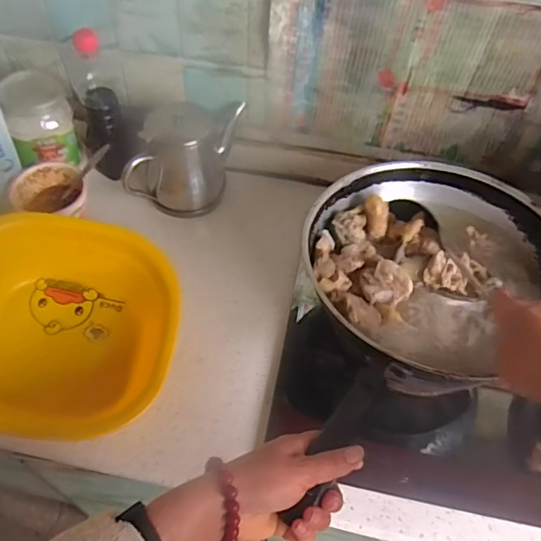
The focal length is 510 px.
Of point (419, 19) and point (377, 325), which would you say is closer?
point (377, 325)

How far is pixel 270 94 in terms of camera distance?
2.582 ft

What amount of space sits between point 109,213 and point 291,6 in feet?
1.265

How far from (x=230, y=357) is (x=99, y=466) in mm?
213

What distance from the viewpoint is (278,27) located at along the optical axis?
70.3 cm

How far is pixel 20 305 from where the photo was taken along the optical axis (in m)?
0.650

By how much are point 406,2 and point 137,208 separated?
467 mm

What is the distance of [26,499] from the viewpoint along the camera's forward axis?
125.9 cm

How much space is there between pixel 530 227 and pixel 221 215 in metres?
0.441

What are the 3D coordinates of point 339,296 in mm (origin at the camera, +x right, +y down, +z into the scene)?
(76, 32, 571)

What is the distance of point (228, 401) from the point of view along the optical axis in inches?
24.73

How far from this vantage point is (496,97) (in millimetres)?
739

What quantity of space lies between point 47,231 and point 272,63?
15.38 inches

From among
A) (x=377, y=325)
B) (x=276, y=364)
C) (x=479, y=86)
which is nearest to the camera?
(x=377, y=325)

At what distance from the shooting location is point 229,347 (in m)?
0.675

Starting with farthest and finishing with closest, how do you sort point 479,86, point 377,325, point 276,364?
point 479,86 > point 276,364 > point 377,325

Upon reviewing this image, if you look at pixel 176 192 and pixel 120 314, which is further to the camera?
pixel 176 192

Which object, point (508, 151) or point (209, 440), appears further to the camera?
point (508, 151)

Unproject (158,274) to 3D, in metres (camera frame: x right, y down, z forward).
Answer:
(-0.142, 0.007, 0.630)

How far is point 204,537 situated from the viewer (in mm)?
345

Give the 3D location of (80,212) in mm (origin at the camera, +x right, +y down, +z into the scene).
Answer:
(-288, -86, 757)

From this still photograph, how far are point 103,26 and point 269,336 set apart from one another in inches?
19.86

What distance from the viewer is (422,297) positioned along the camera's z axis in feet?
1.954
